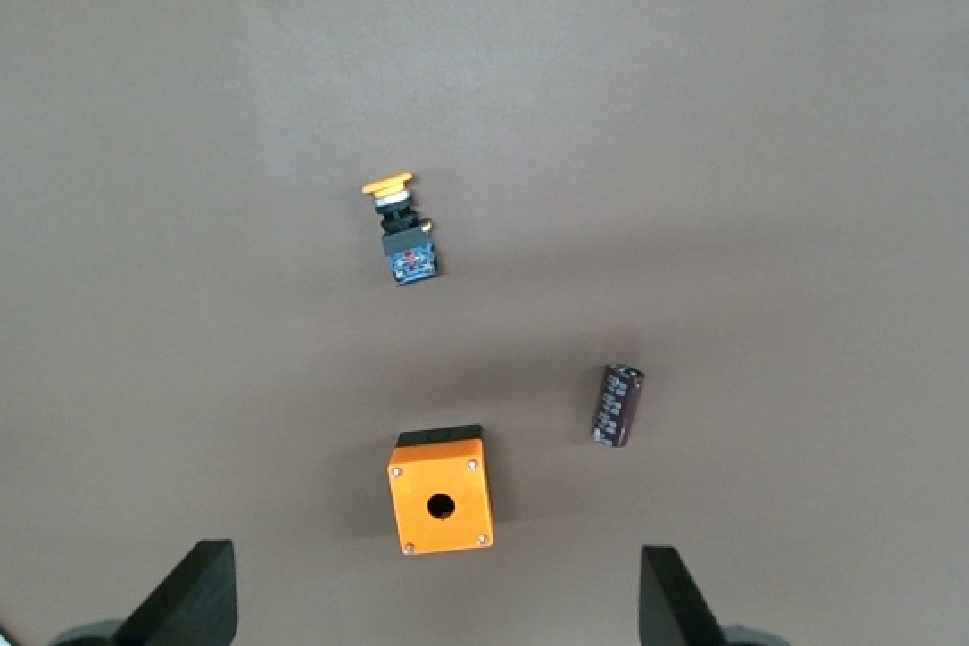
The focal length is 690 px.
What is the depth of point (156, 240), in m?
0.54
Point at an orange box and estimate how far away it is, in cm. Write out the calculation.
Pixel: (439, 488)
Endpoints: (432, 429), (446, 549)
Span in the image = sqrt((446 - 432)**2 + (549 - 429)**2) = 121 px
True span ~ 9.5 cm
Depth = focal length * true span / span in the image = 690 * 9.5 / 121 = 54.2 cm
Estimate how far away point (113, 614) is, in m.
0.62
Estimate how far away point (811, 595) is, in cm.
61.7
